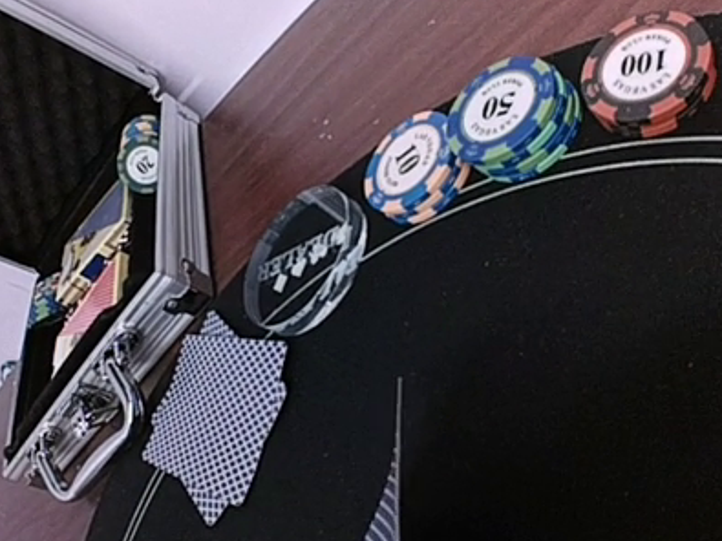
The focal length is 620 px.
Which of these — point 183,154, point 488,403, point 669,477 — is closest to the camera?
point 669,477

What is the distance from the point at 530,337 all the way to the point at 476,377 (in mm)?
18

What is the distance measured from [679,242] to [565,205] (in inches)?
1.45

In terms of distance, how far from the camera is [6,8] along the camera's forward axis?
333 millimetres

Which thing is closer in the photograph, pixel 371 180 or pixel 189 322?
pixel 371 180

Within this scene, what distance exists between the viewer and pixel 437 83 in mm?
238

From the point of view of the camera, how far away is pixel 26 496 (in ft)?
1.28

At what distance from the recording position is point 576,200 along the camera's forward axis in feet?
0.53

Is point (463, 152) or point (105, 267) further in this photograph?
point (105, 267)

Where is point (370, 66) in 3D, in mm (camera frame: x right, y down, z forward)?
(5, -97, 286)

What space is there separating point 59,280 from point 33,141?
108mm

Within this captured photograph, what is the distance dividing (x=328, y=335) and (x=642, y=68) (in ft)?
0.43

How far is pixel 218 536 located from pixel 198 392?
0.07 m

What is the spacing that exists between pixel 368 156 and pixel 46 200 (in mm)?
330

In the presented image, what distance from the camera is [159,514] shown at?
0.795 ft

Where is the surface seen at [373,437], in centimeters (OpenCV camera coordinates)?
(0.4, 4.9, 17.6)

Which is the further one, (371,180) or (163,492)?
(163,492)

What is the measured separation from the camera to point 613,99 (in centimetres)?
15.4

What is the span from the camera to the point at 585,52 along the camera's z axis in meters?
0.18

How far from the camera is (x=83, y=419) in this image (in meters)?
0.30

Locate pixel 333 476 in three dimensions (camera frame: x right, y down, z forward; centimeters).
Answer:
(-0.8, 6.2, 18.0)

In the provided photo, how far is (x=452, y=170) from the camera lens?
0.20 metres

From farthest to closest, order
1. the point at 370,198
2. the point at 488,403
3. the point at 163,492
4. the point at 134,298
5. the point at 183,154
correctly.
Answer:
the point at 183,154 → the point at 134,298 → the point at 163,492 → the point at 370,198 → the point at 488,403
